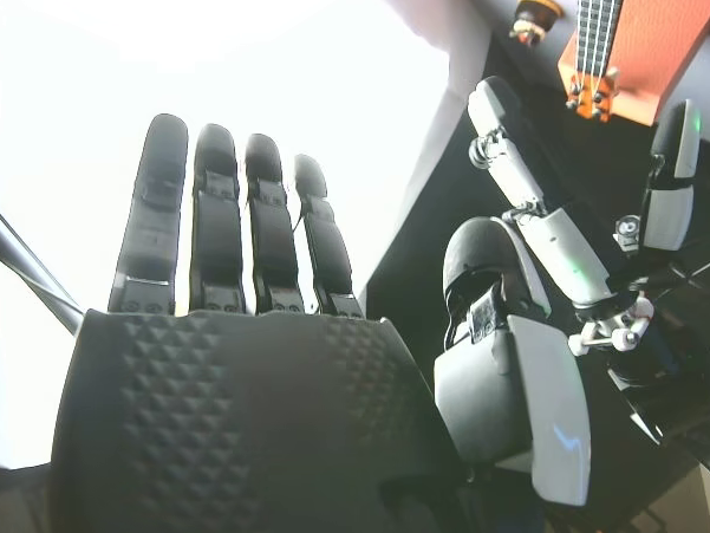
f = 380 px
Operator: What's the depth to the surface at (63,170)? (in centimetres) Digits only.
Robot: 34.8
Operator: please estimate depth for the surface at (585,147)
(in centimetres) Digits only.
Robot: 77.9
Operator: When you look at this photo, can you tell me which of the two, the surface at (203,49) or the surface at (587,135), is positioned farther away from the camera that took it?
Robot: surface at (587,135)
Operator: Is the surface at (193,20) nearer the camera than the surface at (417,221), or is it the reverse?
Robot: surface at (193,20)
